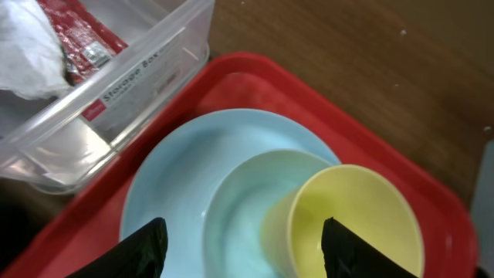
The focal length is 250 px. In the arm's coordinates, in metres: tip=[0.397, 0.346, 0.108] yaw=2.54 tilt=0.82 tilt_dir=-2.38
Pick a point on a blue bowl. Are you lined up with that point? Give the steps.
Blue bowl: at (240, 208)
Where the gripper would land if lowered straight down: (214, 231)
Offset right in the image ≈ 0.021 m
Offset up in the image ≈ 0.018 m
Image right, in the arm's axes = (cos(yaw), sin(yaw)) = (cos(2.54), sin(2.54)) = (-0.824, 0.566)
Image up, in the arm's axes = (-sin(yaw), cos(yaw)) = (-0.566, -0.824)
Move = offset right · image right + offset up · image up = 0.021 · (-0.824, 0.566) + 0.018 · (-0.566, -0.824) = (-0.027, -0.003) m
Goal = tip + move = (0.397, 0.346) + (-0.027, -0.003) = (0.370, 0.343) m
Distance to move = √((-0.027)² + (-0.003)²) = 0.027 m
Lined up (within 0.02 m)? 0.027 ≥ 0.02, so no
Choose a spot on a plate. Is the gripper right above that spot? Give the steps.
Plate: at (170, 192)
Where the gripper would land if lowered straight down: (214, 231)
Offset right in the image ≈ -0.036 m
Offset up in the image ≈ 0.029 m
Image right, in the arm's axes = (cos(yaw), sin(yaw)) = (cos(2.54), sin(2.54)) = (-0.824, 0.566)
Image up, in the arm's axes = (-sin(yaw), cos(yaw)) = (-0.566, -0.824)
Move = offset right · image right + offset up · image up = -0.036 · (-0.824, 0.566) + 0.029 · (-0.566, -0.824) = (0.013, -0.044) m
Goal = tip + move = (0.397, 0.346) + (0.013, -0.044) = (0.410, 0.302) m
Distance to move = √(0.013² + (-0.044)²) = 0.046 m
Lined up (within 0.02 m)? 0.046 ≥ 0.02, so no
